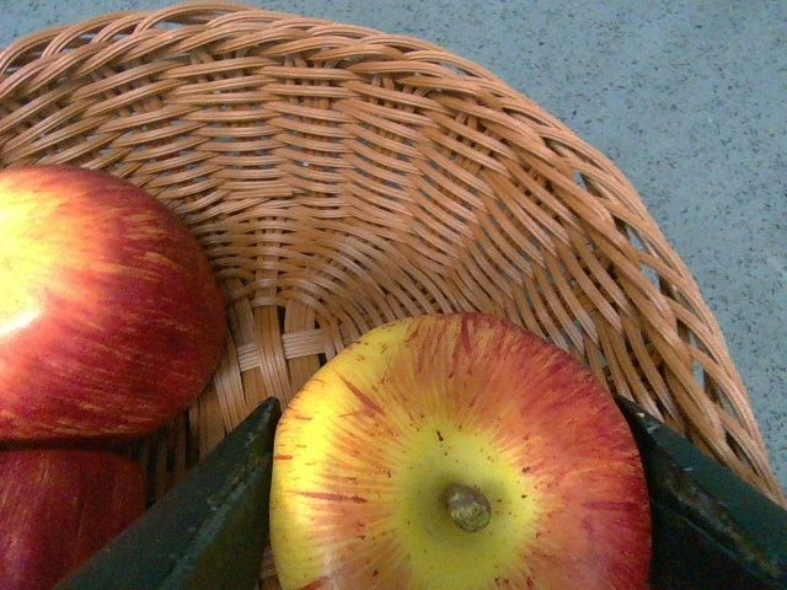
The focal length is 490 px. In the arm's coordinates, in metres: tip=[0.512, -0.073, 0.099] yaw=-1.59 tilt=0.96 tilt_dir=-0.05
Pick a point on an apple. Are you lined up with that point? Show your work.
Apple: at (462, 417)
Where the gripper would land if it went straight down: (436, 405)
Gap right in the picture ≈ 0.001 m
Gap up in the picture ≈ -0.008 m
Picture right, in the arm's axes = (cos(yaw), sin(yaw)) = (cos(-1.59), sin(-1.59)) = (-0.019, -1.000)
Picture up, in the arm's axes = (-sin(yaw), cos(yaw)) = (1.000, -0.019)
Move = gap right · picture right + gap up · picture up = 0.001 · (-0.019, -1.000) + (-0.008) · (1.000, -0.019) = (-0.008, -0.001) m
Target = tip + move = (0.512, -0.073) + (-0.008, -0.001) = (0.504, -0.074) m
Distance to move = √((-0.008)² + (-0.001)²) = 0.008 m
Lined up (within 0.02 m)? 0.008 < 0.02, so yes
